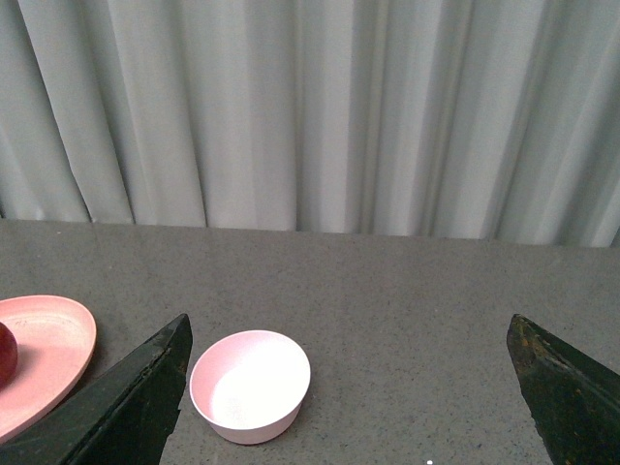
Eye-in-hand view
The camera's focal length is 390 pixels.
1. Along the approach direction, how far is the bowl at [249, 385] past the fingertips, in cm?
21.4 centimeters from the fingertips.
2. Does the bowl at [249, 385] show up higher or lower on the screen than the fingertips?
The bowl at [249, 385] is lower in the photo.
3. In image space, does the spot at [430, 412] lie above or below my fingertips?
In the picture, the spot at [430, 412] is below the fingertips.
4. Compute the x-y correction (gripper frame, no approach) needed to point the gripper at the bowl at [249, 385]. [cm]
Shift 7.7 centimeters left and 29.0 centimeters down.
